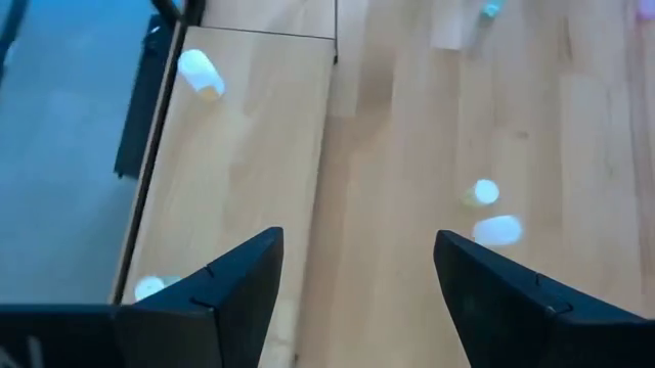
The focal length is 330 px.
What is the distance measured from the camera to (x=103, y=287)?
1209 mm

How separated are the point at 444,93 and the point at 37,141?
161.8 centimetres

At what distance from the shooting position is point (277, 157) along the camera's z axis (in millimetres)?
398

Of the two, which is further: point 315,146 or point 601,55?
point 601,55

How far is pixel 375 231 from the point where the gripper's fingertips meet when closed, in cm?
32.0

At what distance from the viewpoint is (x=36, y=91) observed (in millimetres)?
1387

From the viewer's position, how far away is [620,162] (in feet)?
1.445

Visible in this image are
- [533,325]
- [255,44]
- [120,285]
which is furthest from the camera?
[255,44]

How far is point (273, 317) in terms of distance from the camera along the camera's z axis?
362 mm

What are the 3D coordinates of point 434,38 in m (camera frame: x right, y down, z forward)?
(0.152, -0.217, 0.480)

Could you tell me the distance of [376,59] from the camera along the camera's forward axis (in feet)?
1.554

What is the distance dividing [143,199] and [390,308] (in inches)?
13.07

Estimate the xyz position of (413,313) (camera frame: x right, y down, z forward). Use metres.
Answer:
(0.102, 0.155, 0.404)

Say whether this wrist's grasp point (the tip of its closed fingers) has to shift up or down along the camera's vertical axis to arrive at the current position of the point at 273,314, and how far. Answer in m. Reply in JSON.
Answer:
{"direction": "down", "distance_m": 0.121}

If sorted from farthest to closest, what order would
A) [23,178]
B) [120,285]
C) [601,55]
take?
[23,178], [601,55], [120,285]

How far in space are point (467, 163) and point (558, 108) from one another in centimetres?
15.6

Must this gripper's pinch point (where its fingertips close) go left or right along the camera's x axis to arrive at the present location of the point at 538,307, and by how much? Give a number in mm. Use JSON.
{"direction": "right", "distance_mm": 27}

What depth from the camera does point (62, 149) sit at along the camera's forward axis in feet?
4.358

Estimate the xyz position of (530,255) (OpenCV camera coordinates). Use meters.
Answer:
(0.254, 0.086, 0.416)

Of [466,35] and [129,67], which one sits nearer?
[466,35]

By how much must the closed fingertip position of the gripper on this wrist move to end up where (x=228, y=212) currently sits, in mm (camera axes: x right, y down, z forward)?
(-129, 10, 276)

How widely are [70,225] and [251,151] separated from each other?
1.268 metres

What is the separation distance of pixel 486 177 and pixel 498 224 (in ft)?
0.308

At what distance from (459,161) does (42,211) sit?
1.548 m

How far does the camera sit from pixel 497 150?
1.458ft

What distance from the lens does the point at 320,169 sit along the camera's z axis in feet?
1.447

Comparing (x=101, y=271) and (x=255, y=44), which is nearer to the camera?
(x=255, y=44)
